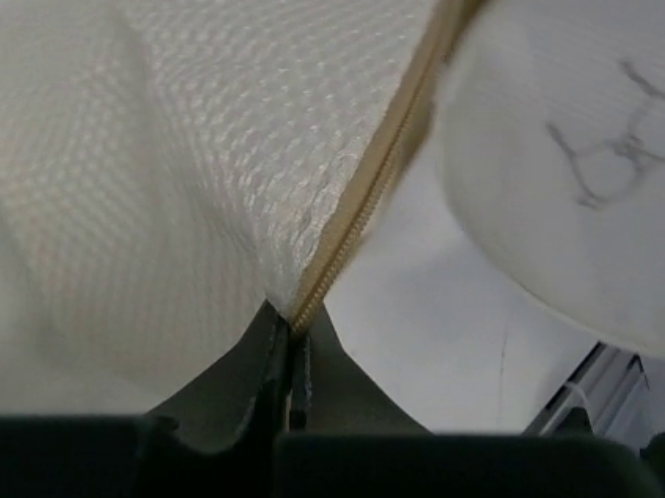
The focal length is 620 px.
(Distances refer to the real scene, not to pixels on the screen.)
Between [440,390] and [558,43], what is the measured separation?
0.948ft

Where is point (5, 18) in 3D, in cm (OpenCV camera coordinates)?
(-13.7, -9.7, 25.2)

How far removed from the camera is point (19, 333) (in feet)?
0.781

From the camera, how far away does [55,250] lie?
9.23 inches

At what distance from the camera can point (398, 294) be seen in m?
0.418

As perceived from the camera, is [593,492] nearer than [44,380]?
Yes

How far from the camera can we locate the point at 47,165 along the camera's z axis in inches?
9.08

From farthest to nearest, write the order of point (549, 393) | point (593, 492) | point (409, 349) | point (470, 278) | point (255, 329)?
1. point (549, 393)
2. point (470, 278)
3. point (409, 349)
4. point (255, 329)
5. point (593, 492)

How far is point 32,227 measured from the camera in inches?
9.19

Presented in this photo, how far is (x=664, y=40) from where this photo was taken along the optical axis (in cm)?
18.5

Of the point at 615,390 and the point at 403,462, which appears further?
the point at 615,390

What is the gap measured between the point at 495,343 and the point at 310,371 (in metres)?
0.431

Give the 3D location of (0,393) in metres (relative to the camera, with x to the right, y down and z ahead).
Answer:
(-0.125, 0.055, 0.230)

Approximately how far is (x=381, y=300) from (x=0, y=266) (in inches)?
9.18

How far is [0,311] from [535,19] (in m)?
0.221

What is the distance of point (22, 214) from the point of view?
0.233 m

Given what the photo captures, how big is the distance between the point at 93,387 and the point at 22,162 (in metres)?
0.096

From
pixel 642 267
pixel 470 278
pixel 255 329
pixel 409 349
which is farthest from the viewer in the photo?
pixel 470 278

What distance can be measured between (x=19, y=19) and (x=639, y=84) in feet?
0.794

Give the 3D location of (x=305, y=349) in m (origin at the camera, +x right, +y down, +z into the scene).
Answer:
(-0.005, 0.017, 0.108)

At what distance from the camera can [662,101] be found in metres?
0.196

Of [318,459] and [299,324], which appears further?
[299,324]

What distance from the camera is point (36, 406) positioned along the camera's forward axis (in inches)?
9.39
